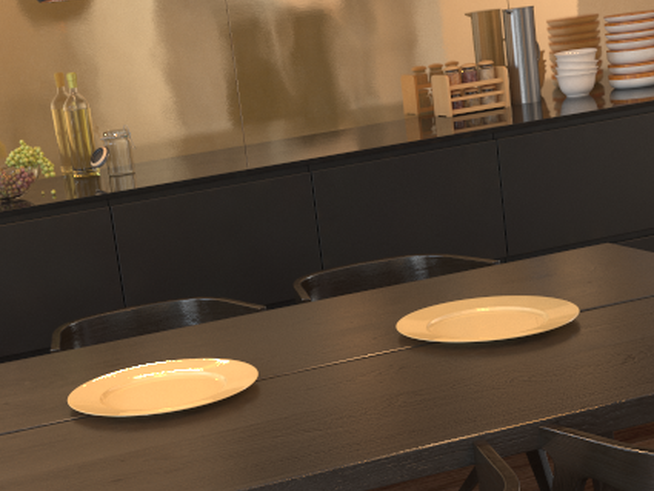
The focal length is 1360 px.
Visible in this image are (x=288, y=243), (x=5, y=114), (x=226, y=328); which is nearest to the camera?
(x=226, y=328)

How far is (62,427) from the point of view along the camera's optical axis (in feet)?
7.74

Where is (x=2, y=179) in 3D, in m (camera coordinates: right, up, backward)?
(-0.95, 0.19, -3.94)

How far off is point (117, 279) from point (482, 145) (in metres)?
1.23

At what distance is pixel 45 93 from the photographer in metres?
4.51

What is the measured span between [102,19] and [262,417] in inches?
102

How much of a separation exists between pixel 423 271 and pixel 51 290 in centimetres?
110

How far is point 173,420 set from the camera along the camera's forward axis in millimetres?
2323

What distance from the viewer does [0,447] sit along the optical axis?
228 cm

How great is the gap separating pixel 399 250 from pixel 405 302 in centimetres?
127

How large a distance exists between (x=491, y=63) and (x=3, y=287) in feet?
6.59

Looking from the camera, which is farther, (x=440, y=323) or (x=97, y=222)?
(x=97, y=222)

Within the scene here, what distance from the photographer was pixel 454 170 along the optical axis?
432cm

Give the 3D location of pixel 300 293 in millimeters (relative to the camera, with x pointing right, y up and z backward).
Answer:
(-64, -115, -3282)

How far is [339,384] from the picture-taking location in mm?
2434

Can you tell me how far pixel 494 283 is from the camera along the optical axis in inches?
122

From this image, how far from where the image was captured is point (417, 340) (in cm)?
267

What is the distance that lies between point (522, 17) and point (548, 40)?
0.93 ft

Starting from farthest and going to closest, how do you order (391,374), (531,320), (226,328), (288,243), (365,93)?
(365,93) > (288,243) > (226,328) > (531,320) > (391,374)

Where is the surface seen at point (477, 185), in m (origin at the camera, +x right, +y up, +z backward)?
(0.47, 0.19, -4.35)

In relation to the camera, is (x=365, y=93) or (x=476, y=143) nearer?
(x=476, y=143)

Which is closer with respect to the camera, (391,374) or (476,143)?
(391,374)

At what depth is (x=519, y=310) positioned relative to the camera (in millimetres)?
2810
